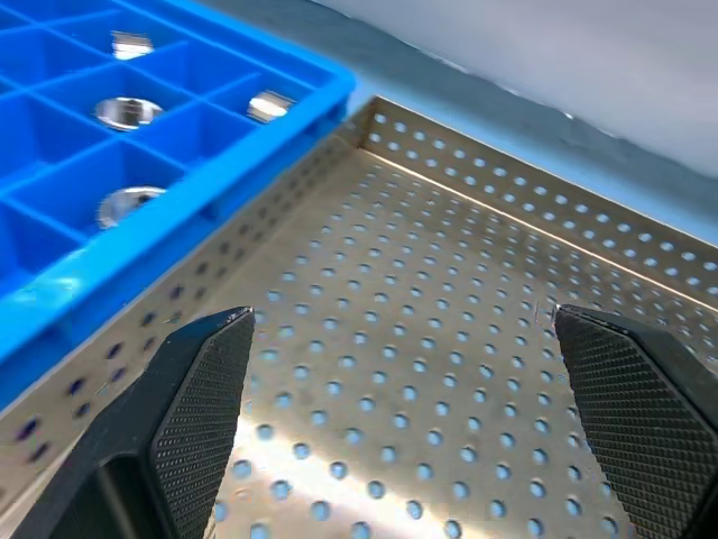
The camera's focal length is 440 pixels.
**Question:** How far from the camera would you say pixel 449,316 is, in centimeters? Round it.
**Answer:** 25

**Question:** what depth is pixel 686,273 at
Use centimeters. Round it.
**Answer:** 32

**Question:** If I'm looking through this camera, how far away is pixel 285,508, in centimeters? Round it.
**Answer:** 16

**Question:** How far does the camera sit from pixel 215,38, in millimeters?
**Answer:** 312

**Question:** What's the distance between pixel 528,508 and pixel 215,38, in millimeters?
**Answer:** 338

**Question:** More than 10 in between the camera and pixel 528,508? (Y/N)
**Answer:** N

